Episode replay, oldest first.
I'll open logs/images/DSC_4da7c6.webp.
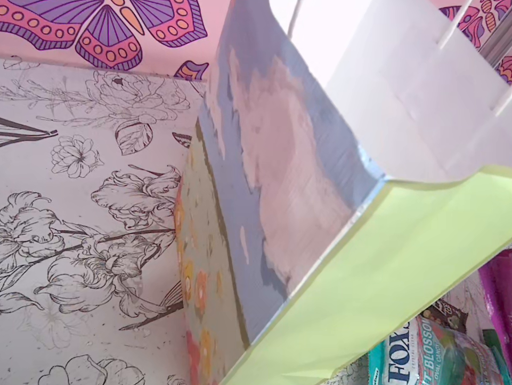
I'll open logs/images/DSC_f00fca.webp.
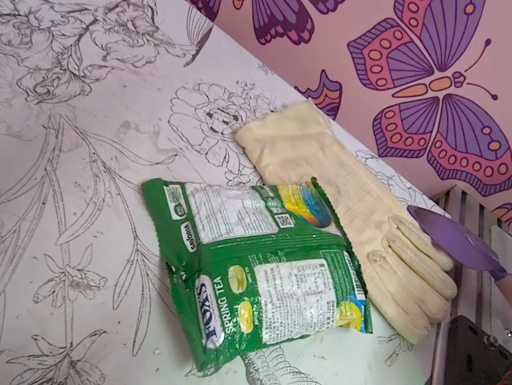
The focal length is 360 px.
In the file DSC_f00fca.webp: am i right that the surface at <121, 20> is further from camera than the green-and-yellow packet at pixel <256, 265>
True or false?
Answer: true
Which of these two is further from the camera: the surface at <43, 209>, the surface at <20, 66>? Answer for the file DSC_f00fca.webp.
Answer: the surface at <20, 66>
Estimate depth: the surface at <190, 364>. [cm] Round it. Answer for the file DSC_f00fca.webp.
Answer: 21 cm
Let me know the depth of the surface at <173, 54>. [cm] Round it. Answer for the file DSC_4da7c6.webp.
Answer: 59 cm
